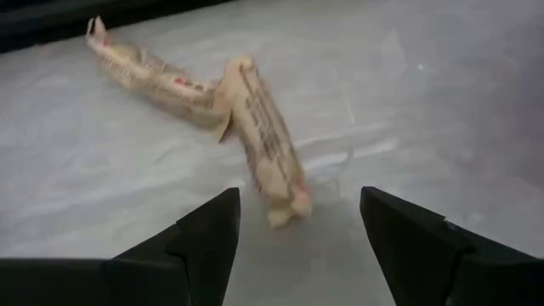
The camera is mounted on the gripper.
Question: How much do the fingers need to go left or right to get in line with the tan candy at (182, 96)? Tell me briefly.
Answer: Close to 53 millimeters to the left.

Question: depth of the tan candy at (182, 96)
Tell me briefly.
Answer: 128 millimeters, roughly.

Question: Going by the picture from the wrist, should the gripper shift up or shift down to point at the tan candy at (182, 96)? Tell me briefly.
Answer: Up, toward the tan candy at (182, 96).

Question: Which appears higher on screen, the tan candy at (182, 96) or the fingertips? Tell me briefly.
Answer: In the picture, the tan candy at (182, 96) appears higher than the fingertips.

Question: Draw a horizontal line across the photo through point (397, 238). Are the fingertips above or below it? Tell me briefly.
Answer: In the photo, the fingertips are above point (397, 238).

